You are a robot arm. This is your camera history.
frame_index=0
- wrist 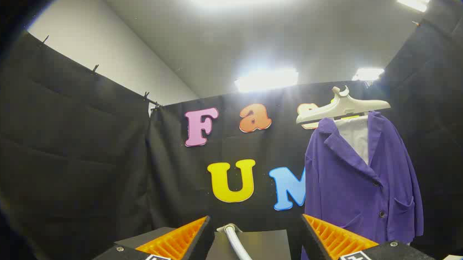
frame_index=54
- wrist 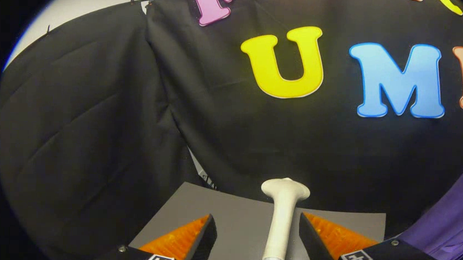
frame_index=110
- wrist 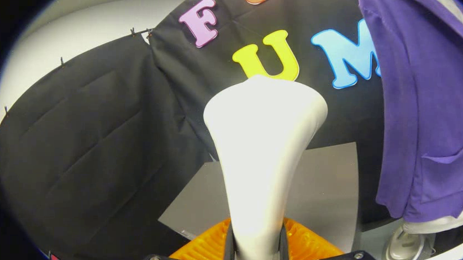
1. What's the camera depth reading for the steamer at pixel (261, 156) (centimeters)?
about 10.5 cm
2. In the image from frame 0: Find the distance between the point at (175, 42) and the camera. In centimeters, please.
about 194.1 cm
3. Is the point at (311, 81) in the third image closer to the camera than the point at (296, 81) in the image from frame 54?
no
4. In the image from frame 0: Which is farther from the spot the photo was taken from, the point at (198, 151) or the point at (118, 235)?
the point at (198, 151)
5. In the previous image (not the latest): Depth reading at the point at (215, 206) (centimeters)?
about 39.5 cm
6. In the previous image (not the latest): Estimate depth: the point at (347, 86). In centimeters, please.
about 50.5 cm
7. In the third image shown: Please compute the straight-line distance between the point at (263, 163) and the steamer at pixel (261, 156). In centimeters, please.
about 0.5 cm
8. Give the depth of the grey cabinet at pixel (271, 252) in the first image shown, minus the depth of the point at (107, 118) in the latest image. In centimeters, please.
-39.3 cm
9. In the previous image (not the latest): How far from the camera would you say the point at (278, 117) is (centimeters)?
about 68.8 cm
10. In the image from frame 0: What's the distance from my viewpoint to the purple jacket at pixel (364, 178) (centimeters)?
about 42.8 cm
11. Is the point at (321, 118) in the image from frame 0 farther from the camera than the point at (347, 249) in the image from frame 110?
yes
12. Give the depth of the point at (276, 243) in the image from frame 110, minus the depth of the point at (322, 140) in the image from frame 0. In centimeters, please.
-44.0 cm
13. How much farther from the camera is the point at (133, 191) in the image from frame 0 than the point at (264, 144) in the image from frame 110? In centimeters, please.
85.6 cm
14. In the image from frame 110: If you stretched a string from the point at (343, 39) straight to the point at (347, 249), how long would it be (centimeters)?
about 79.2 cm
